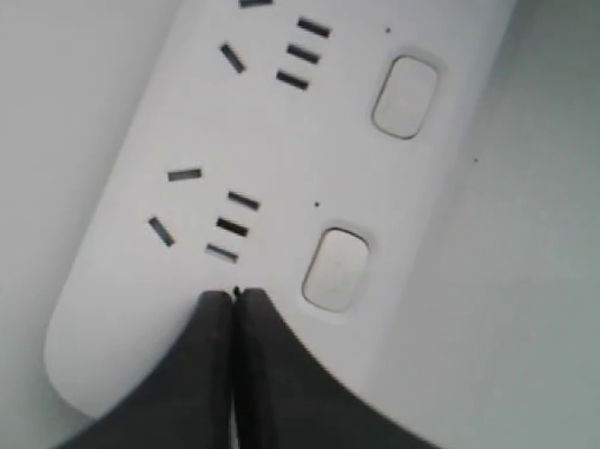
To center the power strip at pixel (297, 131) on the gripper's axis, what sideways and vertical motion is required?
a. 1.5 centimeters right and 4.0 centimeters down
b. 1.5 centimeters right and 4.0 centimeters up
b.
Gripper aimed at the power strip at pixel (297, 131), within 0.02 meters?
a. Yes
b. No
b.
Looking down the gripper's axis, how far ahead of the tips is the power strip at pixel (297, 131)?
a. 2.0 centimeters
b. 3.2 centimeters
b.
